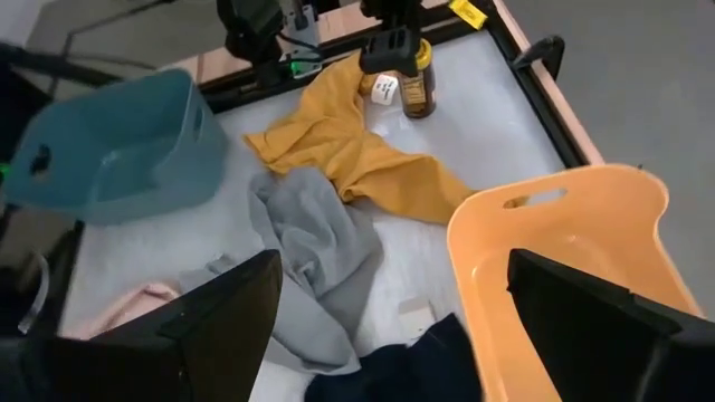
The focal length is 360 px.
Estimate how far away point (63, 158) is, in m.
0.576
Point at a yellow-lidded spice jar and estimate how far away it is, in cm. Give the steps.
Position in the image: (416, 85)
Edge pixels: (399, 81), (434, 77)
Span in pixels = √((434 − 399)² + (81 − 77)²) = 35 px
True span ≈ 4.7 cm
Distance from the camera = focal length × true span / span in pixels = 360 × 4.7 / 35 = 48.3 cm
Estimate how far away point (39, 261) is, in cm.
57.9
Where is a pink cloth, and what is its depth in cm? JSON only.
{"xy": [148, 297], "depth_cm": 45.2}
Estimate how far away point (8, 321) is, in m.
0.533
